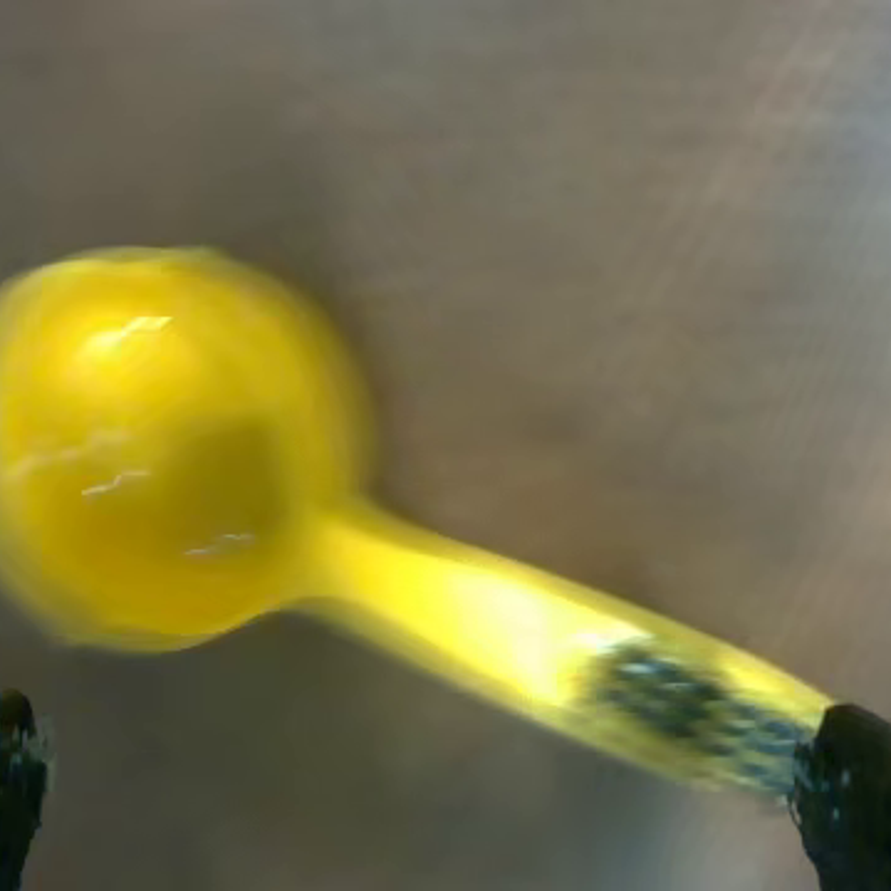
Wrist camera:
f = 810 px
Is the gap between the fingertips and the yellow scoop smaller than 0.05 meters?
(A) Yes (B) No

B

